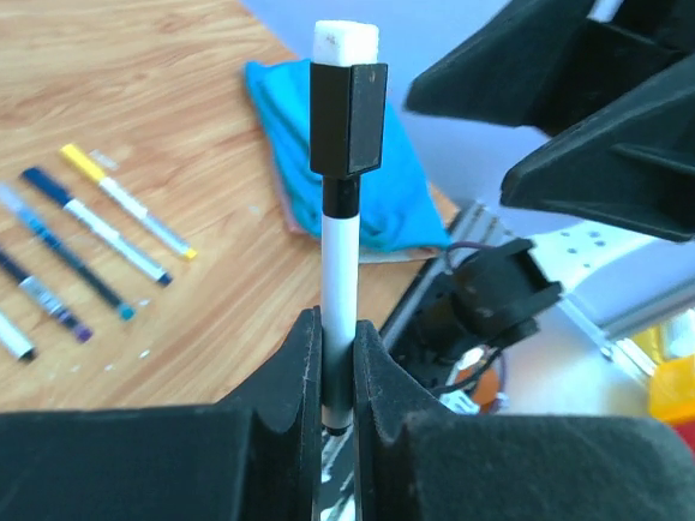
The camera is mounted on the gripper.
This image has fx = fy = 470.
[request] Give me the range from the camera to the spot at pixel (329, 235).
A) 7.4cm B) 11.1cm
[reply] B
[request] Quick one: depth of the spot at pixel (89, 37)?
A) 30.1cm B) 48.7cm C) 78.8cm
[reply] B
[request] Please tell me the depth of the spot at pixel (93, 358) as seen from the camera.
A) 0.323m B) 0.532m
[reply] A
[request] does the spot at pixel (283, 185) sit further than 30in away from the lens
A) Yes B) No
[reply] B
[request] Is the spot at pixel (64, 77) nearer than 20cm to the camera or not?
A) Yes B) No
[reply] B
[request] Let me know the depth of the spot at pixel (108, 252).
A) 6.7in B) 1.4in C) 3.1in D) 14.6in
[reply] D
